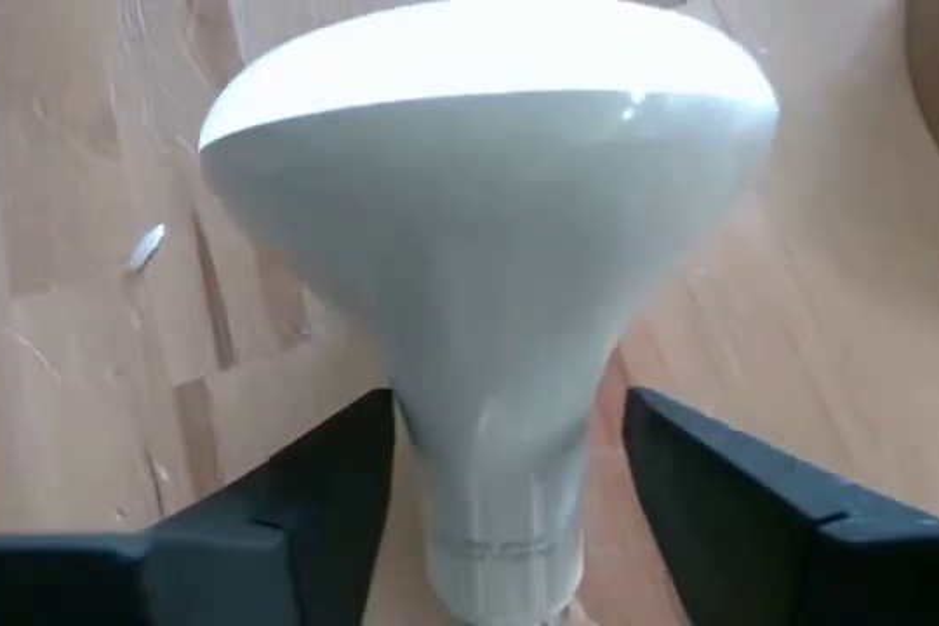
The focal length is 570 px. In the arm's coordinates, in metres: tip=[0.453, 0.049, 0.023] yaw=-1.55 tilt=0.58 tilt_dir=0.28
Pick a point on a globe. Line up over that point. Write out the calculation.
Globe: pixel (486, 159)
Spot straight below the gripper: (514, 411)
Error right in the picture: about 0.002 m
Error up in the picture: about 0.025 m
Picture right, in the arm's axes = (cos(yaw), sin(yaw)) = (cos(-1.55), sin(-1.55)) = (0.021, -1.000)
Picture up, in the arm's axes = (-sin(yaw), cos(yaw)) = (1.000, 0.021)
Move = error right * picture right + error up * picture up = 0.002 * (0.021, -1.000) + 0.025 * (1.000, 0.021) = (0.025, -0.001) m
New position = tip + move = (0.453, 0.049) + (0.025, -0.001) = (0.478, 0.048) m
Length of the move = sqrt(0.025^2 + (-0.001)^2) = 0.025 m
Lined up already (within 0.02 m)? 0.025 >= 0.02, so no
